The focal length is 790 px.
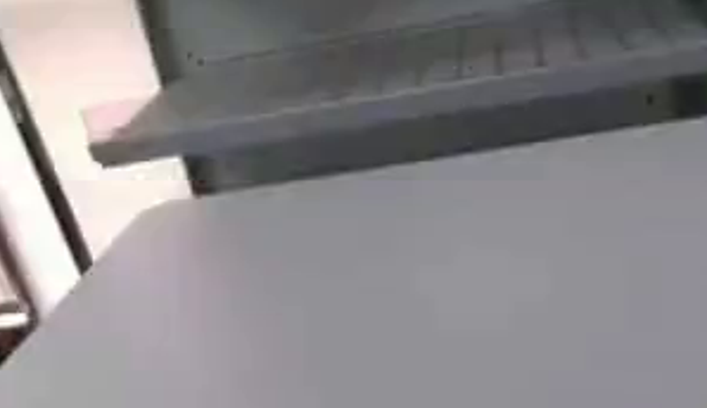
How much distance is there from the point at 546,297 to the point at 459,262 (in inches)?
2.80

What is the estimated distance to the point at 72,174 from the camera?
1.814m

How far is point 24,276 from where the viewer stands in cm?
209.1

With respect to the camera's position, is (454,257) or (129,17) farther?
(129,17)

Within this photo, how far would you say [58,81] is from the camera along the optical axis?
1738 mm

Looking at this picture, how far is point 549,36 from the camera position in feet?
3.892

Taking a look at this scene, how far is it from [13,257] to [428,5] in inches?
50.71

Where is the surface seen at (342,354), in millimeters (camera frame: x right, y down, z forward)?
(-5, 76, 391)

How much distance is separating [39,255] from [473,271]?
6.029 ft

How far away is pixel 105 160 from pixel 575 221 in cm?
87.8

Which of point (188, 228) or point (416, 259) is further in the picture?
point (188, 228)

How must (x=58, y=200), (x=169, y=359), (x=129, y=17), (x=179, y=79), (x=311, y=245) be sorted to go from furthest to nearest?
1. (x=129, y=17)
2. (x=179, y=79)
3. (x=58, y=200)
4. (x=311, y=245)
5. (x=169, y=359)

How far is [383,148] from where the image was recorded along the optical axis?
147.3 cm

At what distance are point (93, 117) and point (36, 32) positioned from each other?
1.854 ft

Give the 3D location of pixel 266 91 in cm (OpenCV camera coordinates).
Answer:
(-12.9, -17.0, 125.1)

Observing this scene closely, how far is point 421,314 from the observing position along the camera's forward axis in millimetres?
410

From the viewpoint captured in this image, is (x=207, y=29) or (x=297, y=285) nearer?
(x=297, y=285)

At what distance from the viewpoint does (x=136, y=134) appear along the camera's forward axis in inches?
46.76

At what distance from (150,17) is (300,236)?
1.027 m

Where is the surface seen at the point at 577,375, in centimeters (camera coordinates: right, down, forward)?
(9.8, 7.5, 32.9)

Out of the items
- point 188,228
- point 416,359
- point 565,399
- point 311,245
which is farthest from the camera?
point 188,228

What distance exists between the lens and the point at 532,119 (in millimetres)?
1406

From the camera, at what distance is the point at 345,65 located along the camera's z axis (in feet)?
4.212
